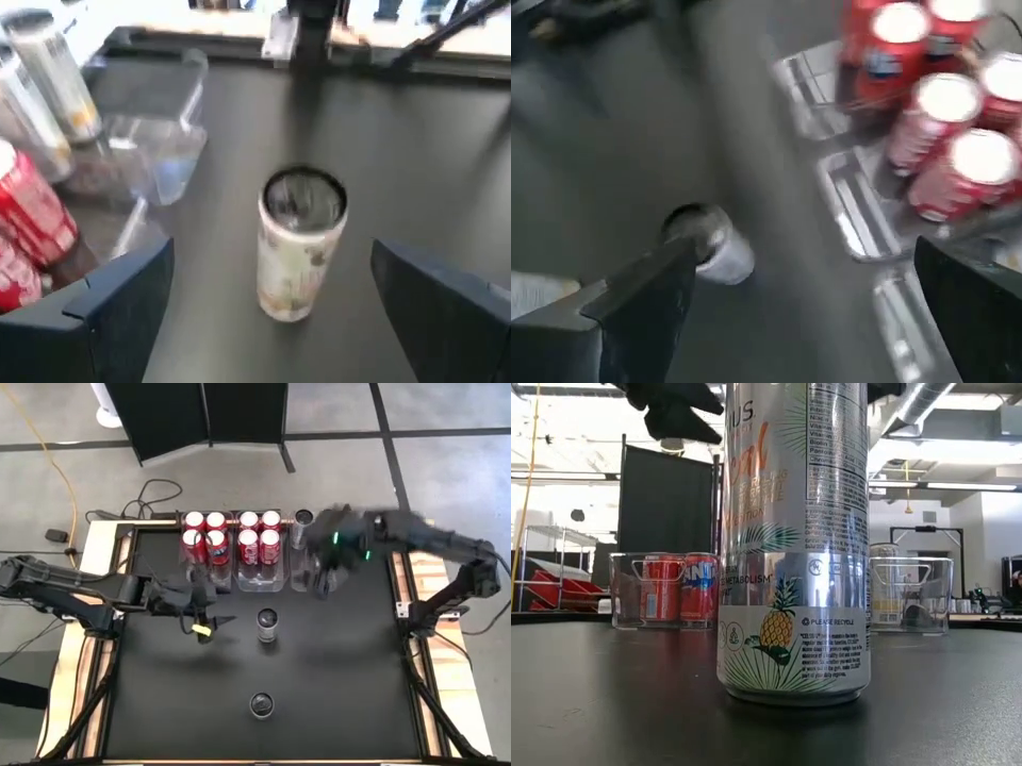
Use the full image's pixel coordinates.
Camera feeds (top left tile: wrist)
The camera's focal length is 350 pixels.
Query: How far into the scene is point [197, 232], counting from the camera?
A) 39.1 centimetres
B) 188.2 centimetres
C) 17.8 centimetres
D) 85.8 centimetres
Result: A)
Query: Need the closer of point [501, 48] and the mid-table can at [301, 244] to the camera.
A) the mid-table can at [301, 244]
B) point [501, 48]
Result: A)
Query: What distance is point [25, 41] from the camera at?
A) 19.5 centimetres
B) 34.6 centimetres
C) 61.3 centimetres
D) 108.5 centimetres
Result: B)
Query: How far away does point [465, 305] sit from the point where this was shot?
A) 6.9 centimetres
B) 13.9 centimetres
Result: A)
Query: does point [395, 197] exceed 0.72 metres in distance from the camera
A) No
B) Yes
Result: A)
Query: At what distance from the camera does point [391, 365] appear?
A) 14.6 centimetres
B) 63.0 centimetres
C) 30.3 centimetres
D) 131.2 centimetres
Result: C)
